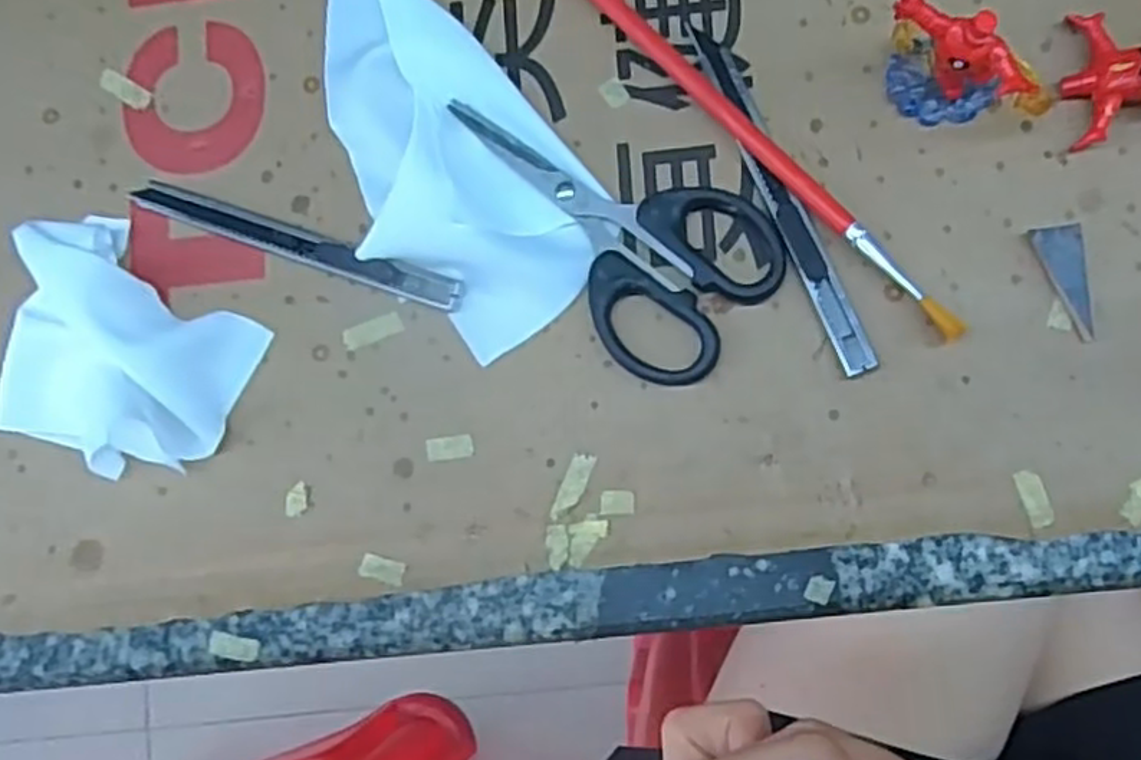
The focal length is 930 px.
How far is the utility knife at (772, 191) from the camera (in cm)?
31.5
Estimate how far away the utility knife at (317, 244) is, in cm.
32.7
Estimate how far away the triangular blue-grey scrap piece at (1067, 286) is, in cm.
30.5
